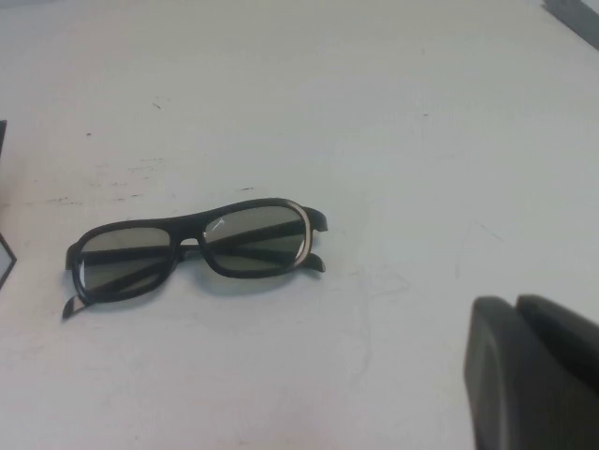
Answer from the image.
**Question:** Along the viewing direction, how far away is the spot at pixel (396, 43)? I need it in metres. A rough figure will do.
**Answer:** 0.54 metres

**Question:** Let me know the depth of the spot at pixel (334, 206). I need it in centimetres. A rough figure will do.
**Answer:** 38 centimetres

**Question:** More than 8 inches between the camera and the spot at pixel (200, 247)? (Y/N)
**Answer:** Y

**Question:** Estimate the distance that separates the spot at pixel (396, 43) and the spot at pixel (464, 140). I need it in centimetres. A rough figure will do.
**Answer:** 17 centimetres

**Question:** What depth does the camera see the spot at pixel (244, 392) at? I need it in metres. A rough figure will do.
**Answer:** 0.29 metres

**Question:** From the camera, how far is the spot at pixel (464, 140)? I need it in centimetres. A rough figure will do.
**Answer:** 42 centimetres

